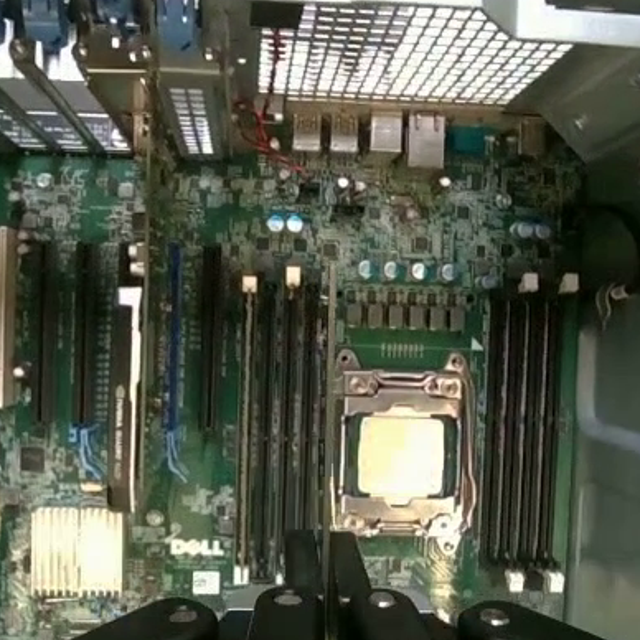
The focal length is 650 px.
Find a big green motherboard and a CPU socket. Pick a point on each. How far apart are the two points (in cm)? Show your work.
Big green motherboard: pixel (200, 310), depth: about 32.2 cm
CPU socket: pixel (401, 477), depth: about 32.1 cm
Gap across the image: about 12.9 cm
Depth gap = 32.2 - 32.1 = 0.1 cm
Straight-line distance = sqrt(gap across the image^2 + depth gap^2) = sqrt(12.9^2 + 0.1^2) = 12.9 cm
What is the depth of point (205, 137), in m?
0.282
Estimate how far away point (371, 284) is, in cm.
32.5
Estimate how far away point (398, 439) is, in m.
0.321
